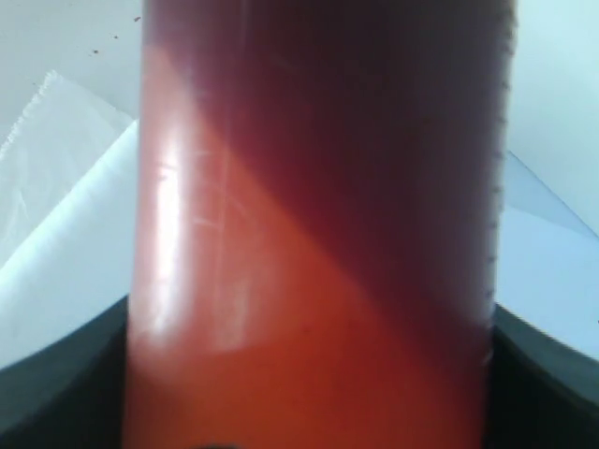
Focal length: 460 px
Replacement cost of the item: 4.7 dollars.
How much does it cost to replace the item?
Replacing the item costs 4.7 dollars.
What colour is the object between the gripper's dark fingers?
Red
What's the depth of the spot at [379, 248] in this frame?
7.7cm
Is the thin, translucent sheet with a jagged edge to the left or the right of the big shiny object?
Left
In this picture, how far from the camera is the spot at [383, 197]?
7.6cm
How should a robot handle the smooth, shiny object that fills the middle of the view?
Grip it firmly but gently by its sides so that it doesn't slip or get squashed.
